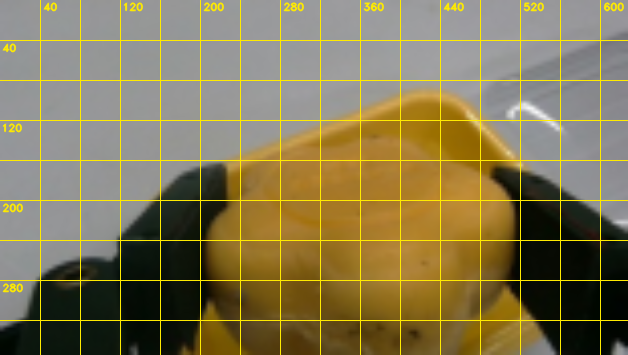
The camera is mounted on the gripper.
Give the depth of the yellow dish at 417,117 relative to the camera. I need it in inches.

Around 6.2 inches

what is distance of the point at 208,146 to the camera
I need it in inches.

Around 7.4 inches

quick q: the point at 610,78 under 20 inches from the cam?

Yes

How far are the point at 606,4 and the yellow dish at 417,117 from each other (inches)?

Around 7.1 inches

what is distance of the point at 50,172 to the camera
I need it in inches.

Around 7.1 inches

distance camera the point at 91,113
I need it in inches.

Around 7.8 inches

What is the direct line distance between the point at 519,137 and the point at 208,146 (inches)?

Around 5.8 inches

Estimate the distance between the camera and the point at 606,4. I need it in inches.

Around 9.4 inches

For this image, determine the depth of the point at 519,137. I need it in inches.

Around 7.4 inches

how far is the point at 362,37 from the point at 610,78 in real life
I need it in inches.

Around 5.2 inches

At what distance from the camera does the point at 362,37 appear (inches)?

Around 8.9 inches

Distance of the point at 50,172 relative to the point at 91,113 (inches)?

Around 1.4 inches

